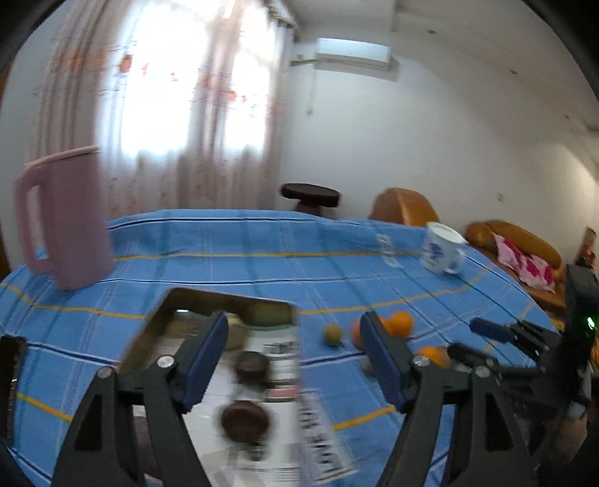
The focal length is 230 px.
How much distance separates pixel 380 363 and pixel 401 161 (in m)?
2.630

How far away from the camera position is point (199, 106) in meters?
1.065

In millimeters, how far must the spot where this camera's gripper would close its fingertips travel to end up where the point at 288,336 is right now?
125

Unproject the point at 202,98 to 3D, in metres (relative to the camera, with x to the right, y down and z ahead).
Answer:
(-0.537, -0.936, 1.042)

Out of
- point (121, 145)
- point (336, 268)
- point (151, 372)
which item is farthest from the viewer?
point (121, 145)

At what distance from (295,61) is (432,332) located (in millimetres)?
2929

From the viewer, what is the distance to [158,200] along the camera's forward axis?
106.9 cm

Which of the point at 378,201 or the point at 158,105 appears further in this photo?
the point at 378,201

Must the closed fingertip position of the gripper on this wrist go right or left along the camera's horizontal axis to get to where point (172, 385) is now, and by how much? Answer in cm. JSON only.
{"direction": "left", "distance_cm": 4.2}

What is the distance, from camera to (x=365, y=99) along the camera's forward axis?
2.001 m

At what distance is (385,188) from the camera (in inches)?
92.15

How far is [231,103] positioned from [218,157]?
0.446 meters

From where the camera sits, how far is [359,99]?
2020mm

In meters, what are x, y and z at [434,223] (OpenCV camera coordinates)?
(0.344, -0.079, 0.478)

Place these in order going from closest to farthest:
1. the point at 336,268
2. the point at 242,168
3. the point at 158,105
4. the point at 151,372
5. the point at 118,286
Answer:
the point at 151,372
the point at 118,286
the point at 336,268
the point at 158,105
the point at 242,168

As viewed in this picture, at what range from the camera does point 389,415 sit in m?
0.165

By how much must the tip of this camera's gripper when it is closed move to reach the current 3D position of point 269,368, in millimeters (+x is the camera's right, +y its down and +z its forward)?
(-21, 66, 58)

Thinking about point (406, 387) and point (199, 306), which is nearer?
point (406, 387)

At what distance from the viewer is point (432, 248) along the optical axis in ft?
1.490

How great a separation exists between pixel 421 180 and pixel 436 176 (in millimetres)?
200

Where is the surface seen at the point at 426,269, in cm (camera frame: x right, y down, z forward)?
(31.6, 3.1, 47.5)

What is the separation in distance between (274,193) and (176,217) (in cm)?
220.3

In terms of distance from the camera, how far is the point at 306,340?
0.832ft

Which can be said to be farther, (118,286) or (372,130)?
(372,130)

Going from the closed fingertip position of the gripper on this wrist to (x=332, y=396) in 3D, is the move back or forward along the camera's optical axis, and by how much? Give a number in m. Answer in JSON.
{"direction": "forward", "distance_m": 0.057}

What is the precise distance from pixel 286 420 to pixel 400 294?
29.1cm

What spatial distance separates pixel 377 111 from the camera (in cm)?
202.1
